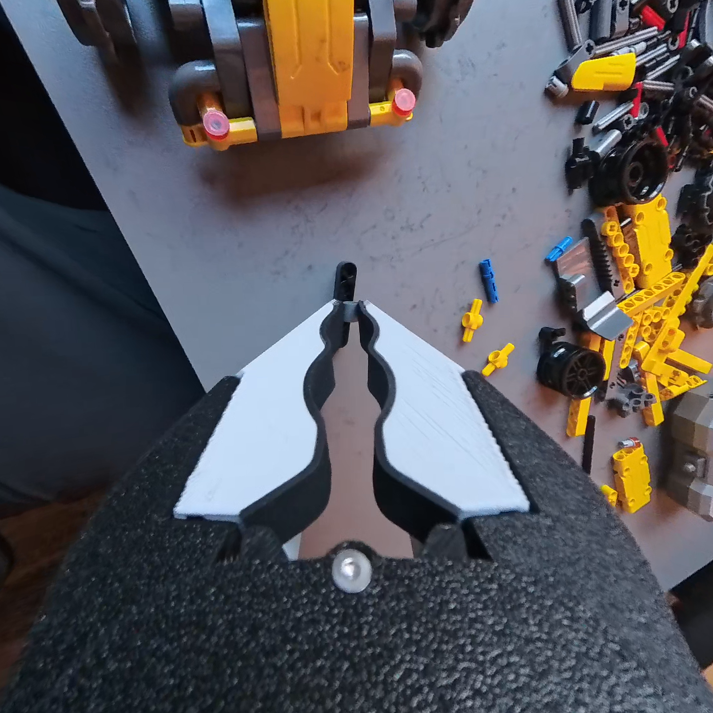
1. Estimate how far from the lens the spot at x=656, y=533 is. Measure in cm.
Approximately 31.4cm.
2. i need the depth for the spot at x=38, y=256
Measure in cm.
The depth is 19.1cm.
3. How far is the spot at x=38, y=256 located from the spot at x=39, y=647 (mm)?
Best guess: 215mm.
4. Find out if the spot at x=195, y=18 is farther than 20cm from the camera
no
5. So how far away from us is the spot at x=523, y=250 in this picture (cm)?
19.2cm.
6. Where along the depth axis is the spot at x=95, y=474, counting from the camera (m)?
Depth: 0.228m.
